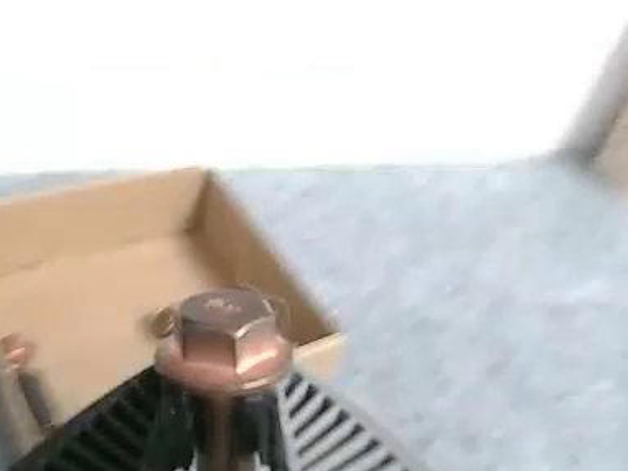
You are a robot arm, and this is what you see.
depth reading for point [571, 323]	49.3 centimeters
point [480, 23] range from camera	52.7 centimeters
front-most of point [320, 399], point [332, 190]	point [320, 399]
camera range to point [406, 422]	39.8 centimeters
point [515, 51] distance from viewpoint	55.4 centimeters
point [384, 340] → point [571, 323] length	13.3 centimeters
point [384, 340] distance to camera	44.2 centimeters
